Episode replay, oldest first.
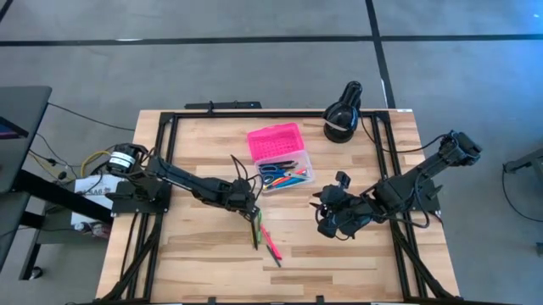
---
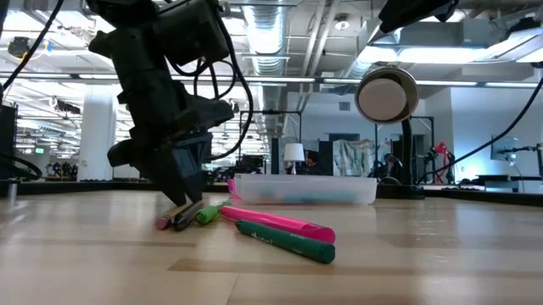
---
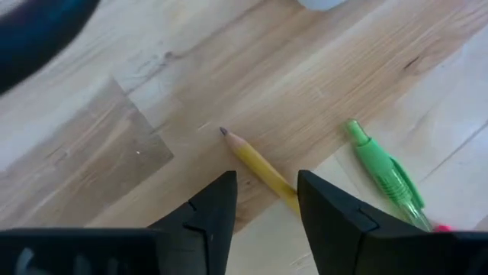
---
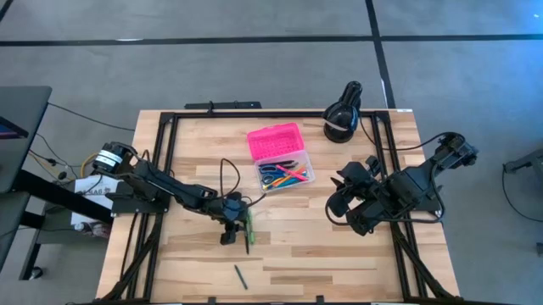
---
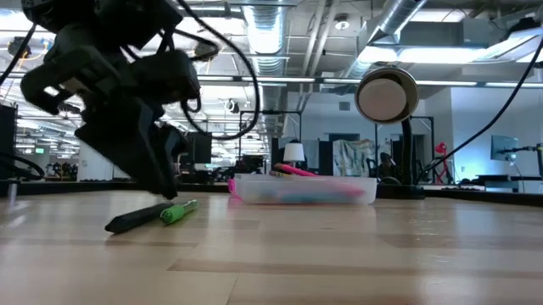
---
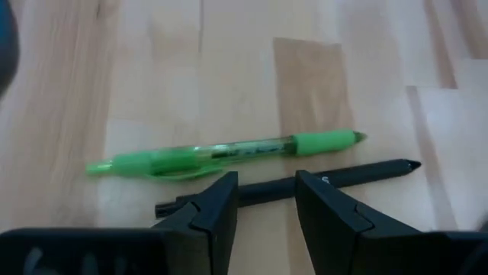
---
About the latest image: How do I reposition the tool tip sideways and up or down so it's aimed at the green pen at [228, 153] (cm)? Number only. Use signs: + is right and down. -2, -1
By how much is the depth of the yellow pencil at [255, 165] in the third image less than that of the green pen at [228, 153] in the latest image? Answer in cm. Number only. 2
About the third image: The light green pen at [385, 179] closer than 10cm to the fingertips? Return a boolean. True
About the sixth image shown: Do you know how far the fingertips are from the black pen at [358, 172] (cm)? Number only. 6
